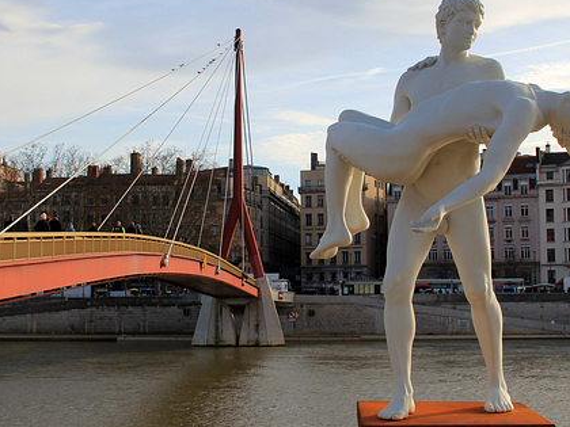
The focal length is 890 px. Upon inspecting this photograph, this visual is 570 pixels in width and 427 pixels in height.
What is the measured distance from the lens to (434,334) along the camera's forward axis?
135 feet

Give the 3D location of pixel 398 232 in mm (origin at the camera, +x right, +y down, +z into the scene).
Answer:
(813, 136, 6360)

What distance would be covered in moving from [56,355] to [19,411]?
13.8m

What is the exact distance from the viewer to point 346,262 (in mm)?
71021

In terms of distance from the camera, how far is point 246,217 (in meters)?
36.2

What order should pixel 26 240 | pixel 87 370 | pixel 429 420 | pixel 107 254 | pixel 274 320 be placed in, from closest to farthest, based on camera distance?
pixel 429 420
pixel 26 240
pixel 107 254
pixel 87 370
pixel 274 320

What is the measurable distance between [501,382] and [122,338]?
35.5m

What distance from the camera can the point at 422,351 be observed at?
31.8 m

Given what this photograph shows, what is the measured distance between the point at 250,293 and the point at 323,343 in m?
4.41

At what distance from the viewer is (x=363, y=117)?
21.4 ft

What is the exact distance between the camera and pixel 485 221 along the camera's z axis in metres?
6.29

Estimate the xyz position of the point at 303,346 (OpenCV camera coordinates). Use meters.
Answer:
(0.76, 5.50, 36.75)

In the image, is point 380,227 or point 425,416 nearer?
point 425,416

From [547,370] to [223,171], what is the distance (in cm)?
4908

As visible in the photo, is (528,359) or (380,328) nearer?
(528,359)

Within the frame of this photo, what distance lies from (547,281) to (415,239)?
59.4m

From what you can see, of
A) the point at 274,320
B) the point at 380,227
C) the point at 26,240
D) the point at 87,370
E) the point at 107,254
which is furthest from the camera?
the point at 380,227

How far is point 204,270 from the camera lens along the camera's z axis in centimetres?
2922

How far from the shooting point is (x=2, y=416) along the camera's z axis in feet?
58.7

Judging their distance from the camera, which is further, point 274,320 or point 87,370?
point 274,320

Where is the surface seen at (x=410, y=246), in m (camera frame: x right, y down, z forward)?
(0.89, 0.23, 6.25)

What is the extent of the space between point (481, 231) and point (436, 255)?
59.2m

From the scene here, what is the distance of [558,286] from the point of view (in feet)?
186
